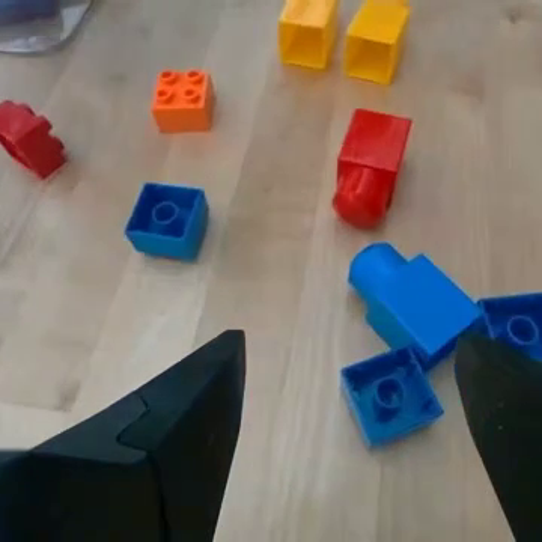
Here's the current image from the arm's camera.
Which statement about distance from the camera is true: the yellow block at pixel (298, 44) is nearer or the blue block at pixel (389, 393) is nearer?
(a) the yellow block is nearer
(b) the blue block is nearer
(b) the blue block is nearer

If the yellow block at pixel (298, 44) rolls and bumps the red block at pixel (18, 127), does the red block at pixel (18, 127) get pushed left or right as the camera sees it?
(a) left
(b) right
(a) left

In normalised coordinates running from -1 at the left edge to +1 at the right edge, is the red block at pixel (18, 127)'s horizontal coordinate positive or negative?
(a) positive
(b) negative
(b) negative

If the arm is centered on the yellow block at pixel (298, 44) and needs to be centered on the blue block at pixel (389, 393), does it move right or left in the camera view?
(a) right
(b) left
(a) right

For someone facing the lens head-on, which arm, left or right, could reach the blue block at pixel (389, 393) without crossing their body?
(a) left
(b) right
(a) left

